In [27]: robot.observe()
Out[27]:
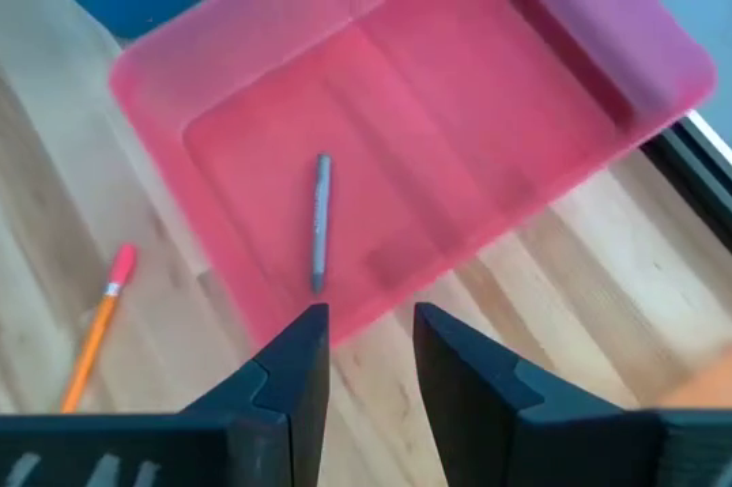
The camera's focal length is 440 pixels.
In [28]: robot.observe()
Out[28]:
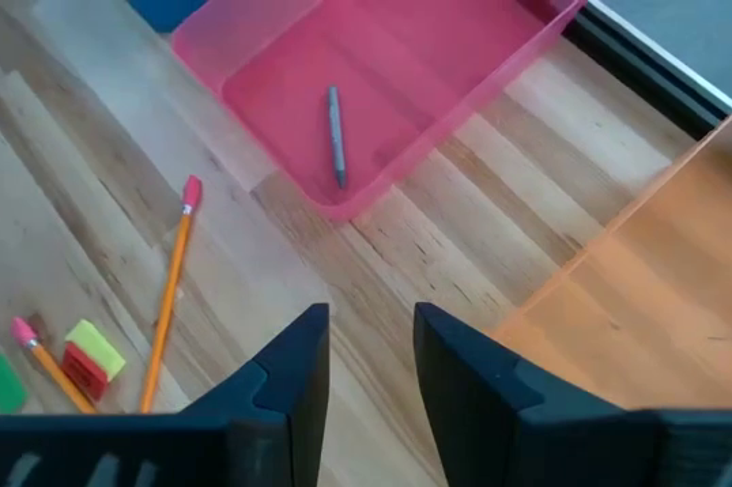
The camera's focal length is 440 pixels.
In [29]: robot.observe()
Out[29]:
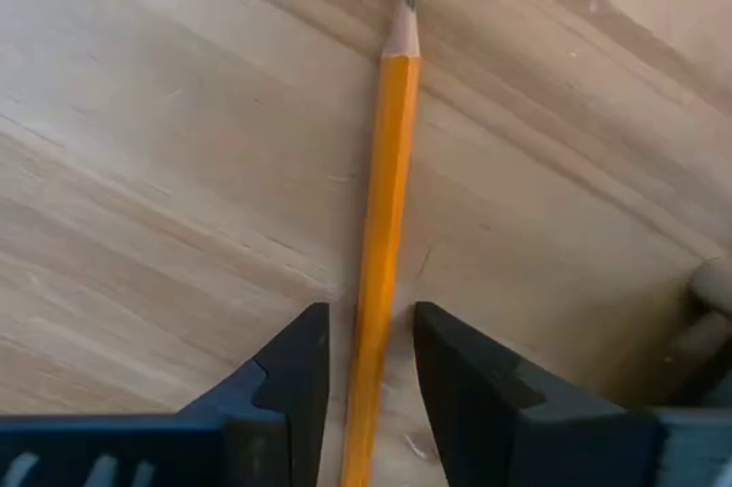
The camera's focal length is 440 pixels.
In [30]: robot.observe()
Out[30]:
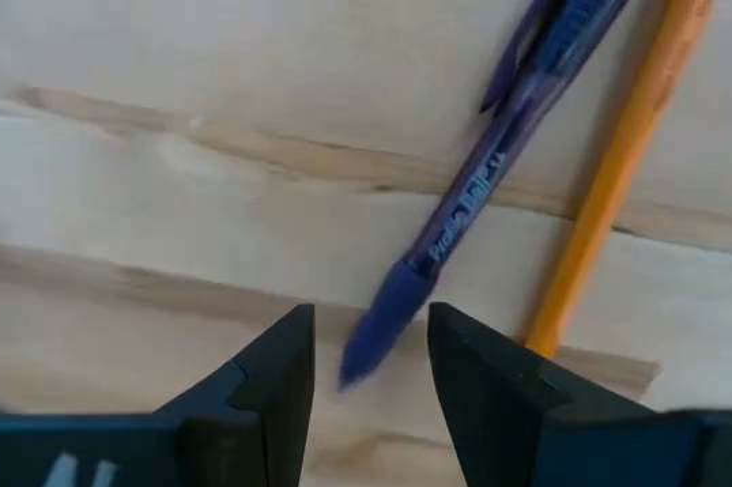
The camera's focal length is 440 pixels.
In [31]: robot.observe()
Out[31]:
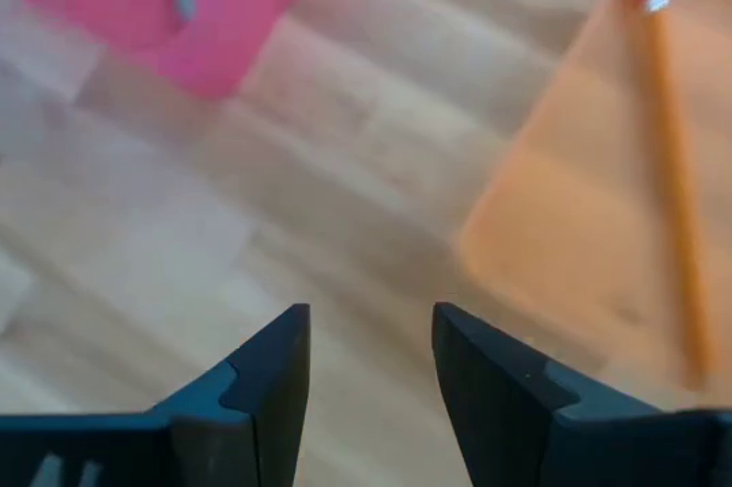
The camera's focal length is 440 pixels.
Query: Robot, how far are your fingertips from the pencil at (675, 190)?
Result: 174 mm
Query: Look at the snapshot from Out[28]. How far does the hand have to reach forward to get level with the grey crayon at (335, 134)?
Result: 263 mm
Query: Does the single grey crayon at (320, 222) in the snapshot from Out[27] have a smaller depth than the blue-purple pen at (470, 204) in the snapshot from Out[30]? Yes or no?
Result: no
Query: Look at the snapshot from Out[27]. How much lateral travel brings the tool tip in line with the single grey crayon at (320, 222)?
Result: left by 21 mm
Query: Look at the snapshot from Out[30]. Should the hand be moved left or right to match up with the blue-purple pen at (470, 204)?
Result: right
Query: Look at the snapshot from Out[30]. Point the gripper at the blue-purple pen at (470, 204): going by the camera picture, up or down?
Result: up
